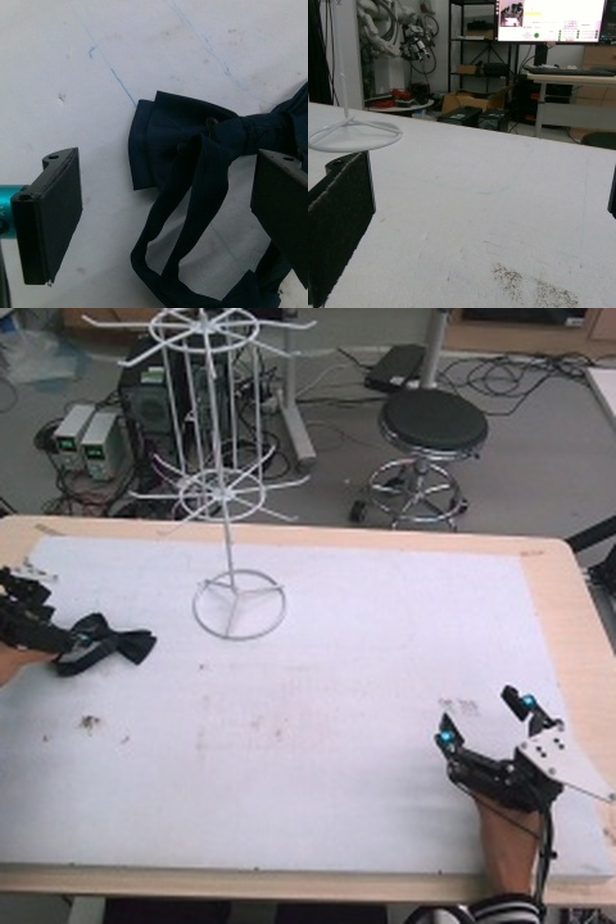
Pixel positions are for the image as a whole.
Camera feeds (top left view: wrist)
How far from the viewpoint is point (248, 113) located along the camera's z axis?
0.142 metres

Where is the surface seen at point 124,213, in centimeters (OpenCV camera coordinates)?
(-1.3, 2.7, 12.7)

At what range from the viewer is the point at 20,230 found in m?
0.066

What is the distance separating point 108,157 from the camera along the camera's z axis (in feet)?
0.444

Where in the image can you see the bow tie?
(259,126)

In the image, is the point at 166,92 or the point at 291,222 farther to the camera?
the point at 166,92

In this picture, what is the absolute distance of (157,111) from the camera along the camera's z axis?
136 mm

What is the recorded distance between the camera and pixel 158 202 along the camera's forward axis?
9.8 cm

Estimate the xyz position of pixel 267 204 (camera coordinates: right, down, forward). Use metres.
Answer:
(0.036, 0.016, 0.092)

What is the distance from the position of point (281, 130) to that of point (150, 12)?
10.8 centimetres

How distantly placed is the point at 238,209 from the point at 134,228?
0.048 metres

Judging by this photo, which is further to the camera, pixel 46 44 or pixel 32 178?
pixel 46 44

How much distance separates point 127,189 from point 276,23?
0.416 feet

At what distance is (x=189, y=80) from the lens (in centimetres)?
14.9

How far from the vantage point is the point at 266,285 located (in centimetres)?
9.7

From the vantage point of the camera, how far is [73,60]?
0.154 m

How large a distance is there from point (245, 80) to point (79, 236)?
0.115 meters
